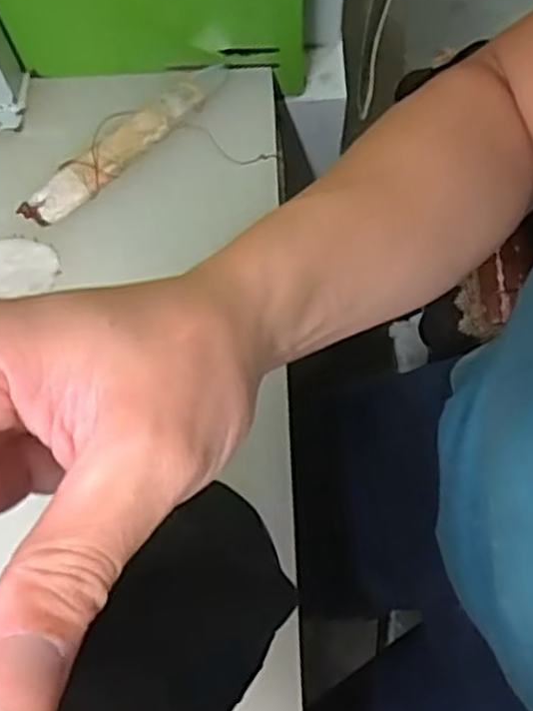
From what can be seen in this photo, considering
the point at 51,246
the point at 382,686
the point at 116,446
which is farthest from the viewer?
the point at 382,686

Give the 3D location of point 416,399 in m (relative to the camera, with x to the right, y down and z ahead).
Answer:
(0.115, 0.034, 0.555)

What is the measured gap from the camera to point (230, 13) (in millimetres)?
494

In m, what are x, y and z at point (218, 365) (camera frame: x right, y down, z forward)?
(-0.013, 0.003, 0.205)

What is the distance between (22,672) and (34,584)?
1.8 cm

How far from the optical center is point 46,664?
0.523 ft

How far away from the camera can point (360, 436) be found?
21.83 inches

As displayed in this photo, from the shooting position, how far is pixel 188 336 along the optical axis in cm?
20.2

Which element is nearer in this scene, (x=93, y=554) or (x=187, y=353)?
(x=93, y=554)

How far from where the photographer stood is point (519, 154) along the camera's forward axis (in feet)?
1.121

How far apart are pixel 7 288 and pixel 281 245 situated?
257 millimetres

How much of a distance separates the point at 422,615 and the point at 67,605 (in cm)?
50.4

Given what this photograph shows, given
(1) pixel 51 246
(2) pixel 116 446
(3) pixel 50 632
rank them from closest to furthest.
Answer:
(3) pixel 50 632 → (2) pixel 116 446 → (1) pixel 51 246

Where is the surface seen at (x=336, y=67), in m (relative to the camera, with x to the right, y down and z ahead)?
(0.054, -0.220, 0.552)

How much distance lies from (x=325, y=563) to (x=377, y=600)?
0.060 meters

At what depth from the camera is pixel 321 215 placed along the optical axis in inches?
10.78

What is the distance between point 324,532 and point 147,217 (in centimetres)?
27.3

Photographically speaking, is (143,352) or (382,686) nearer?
(143,352)

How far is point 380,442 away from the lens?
1.822 feet

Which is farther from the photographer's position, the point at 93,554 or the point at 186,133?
the point at 186,133

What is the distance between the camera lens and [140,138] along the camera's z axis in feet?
1.583

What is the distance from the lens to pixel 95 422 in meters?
0.189

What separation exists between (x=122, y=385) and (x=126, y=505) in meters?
0.031
